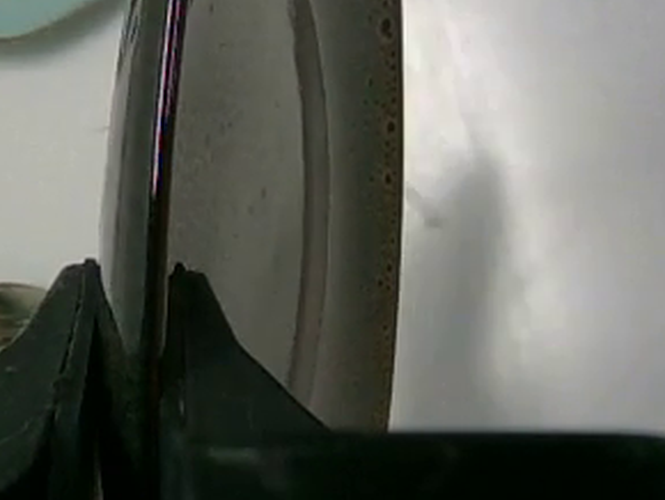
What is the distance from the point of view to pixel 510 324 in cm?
42.1

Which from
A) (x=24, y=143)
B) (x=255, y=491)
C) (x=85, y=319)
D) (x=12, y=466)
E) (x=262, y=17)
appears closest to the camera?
(x=255, y=491)

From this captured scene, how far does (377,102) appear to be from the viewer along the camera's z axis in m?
0.248

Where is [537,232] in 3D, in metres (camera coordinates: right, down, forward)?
(0.090, -0.009, 0.424)

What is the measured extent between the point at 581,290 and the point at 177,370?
34.2cm

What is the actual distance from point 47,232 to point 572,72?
0.279m

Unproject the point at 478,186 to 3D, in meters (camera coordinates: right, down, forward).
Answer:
(0.066, -0.030, 0.432)

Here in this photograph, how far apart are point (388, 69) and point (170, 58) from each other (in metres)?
0.157

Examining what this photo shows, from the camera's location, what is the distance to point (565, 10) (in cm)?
43.4

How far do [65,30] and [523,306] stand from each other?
0.287m

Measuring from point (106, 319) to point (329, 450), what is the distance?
0.084m

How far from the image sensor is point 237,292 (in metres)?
0.175

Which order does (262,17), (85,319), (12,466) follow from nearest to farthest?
(12,466)
(85,319)
(262,17)

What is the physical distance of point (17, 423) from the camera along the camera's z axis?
82mm

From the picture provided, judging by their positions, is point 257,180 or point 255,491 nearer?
point 255,491

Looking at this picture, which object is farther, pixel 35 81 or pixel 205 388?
pixel 35 81

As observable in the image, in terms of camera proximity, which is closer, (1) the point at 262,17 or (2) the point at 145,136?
(2) the point at 145,136

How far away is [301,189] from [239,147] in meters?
0.034

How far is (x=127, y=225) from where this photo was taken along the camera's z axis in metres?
0.104

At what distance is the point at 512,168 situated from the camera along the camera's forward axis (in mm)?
430

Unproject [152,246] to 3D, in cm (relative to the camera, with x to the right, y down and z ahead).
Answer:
(-2.1, 0.0, 10.2)

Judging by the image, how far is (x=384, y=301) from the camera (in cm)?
27.1

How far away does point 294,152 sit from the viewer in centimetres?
19.7
